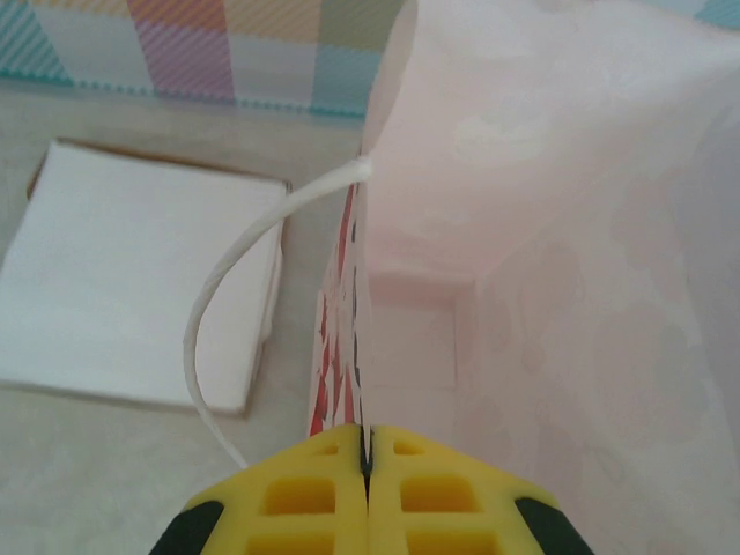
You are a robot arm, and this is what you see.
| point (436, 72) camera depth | 174 mm. |
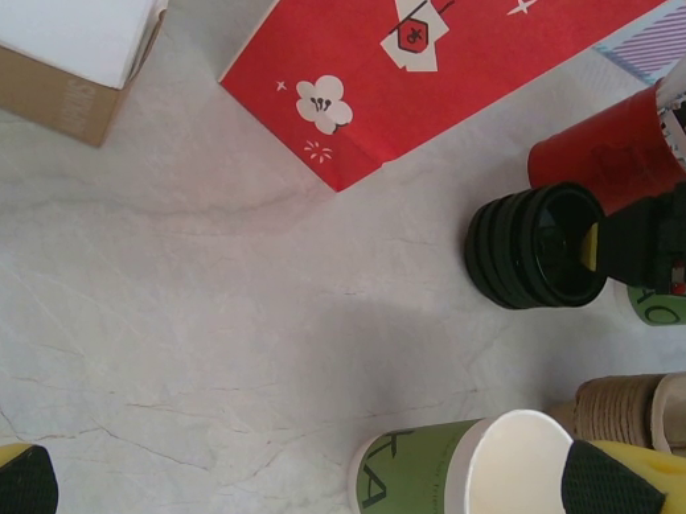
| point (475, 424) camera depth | 244 mm. |
